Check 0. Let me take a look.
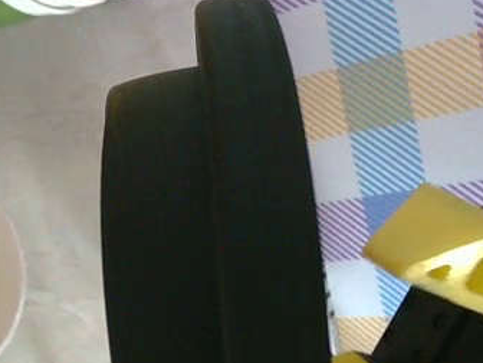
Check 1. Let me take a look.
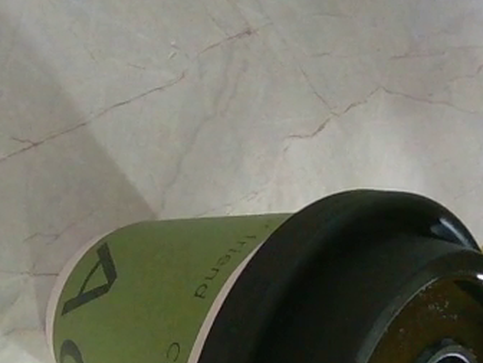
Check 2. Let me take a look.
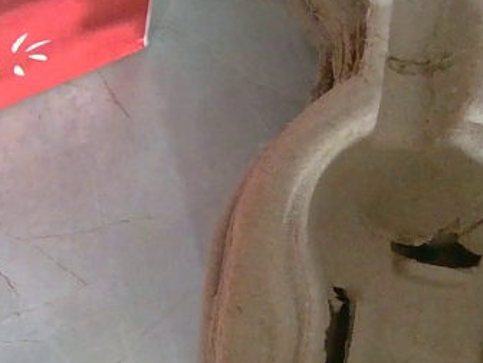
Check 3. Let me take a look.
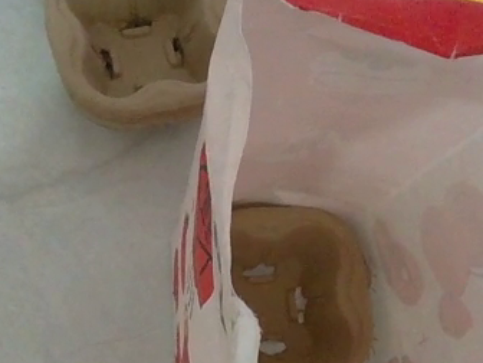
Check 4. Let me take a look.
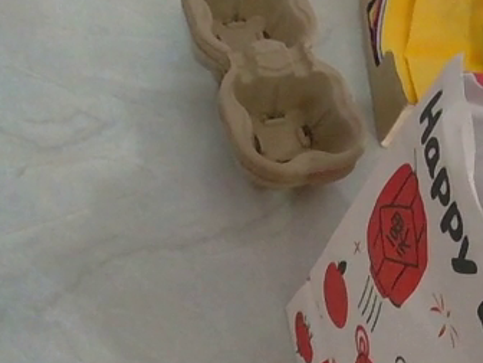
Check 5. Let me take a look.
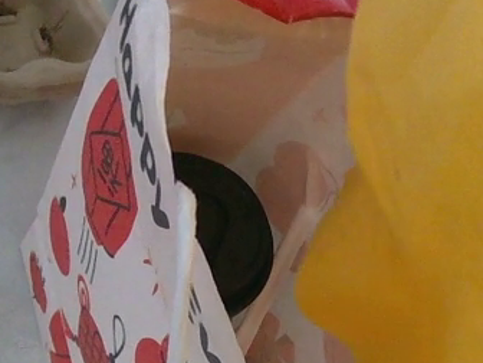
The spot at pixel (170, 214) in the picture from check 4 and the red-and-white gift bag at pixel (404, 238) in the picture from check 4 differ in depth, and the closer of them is the red-and-white gift bag at pixel (404, 238) in the picture from check 4.
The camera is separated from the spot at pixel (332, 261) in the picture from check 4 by 31.2 cm.
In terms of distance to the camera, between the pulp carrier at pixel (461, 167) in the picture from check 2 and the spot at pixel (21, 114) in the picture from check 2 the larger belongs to the spot at pixel (21, 114) in the picture from check 2.
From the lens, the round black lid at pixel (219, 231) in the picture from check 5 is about 26.9 cm away.
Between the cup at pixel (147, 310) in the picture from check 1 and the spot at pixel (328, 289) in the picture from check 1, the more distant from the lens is the cup at pixel (147, 310) in the picture from check 1.
